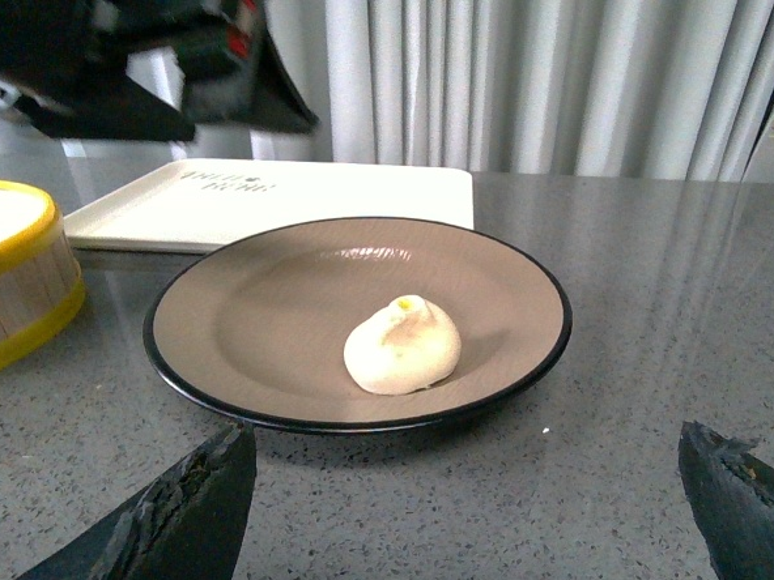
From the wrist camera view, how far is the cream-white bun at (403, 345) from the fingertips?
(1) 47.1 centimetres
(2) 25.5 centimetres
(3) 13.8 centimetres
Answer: 3
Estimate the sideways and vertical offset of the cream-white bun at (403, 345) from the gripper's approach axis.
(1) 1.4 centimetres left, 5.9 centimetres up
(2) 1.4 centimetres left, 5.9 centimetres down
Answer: 2
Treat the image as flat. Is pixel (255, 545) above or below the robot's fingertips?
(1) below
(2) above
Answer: 1
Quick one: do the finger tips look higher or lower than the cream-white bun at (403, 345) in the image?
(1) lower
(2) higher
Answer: 1
